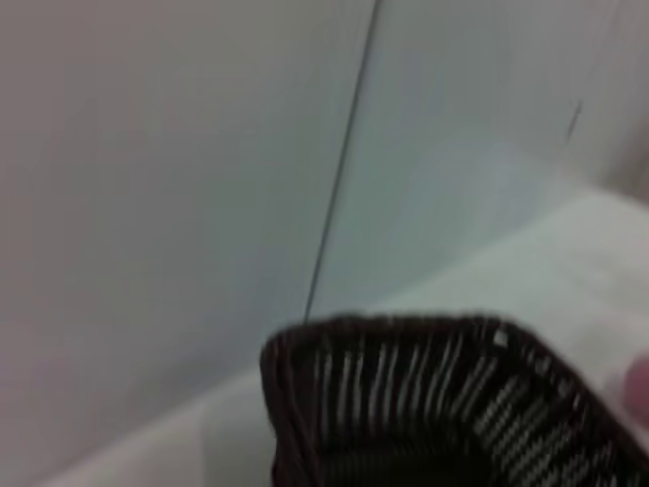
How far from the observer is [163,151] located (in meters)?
0.329

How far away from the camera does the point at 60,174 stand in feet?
0.962

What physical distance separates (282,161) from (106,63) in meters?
0.144

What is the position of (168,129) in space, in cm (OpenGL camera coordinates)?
(-7.8, 6.1, -32.4)

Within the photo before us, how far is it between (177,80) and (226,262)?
149mm

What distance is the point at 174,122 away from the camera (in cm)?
32.4

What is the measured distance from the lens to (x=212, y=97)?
334mm

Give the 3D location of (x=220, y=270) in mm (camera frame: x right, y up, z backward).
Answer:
(-67, -17, -428)

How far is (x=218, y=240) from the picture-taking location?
410mm

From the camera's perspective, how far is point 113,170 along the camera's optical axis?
313 millimetres

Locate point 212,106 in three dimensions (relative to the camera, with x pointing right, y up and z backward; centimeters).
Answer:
(-5.7, 7.6, -33.7)

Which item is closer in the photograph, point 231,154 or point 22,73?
point 22,73

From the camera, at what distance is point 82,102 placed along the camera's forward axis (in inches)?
11.14

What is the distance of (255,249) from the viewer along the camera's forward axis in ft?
1.453

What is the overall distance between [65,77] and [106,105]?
0.078 feet

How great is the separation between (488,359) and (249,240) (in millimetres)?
229

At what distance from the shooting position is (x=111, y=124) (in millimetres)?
298

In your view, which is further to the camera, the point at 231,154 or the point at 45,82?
the point at 231,154

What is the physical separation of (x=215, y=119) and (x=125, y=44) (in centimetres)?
6.9

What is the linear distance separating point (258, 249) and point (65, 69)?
20.2 centimetres
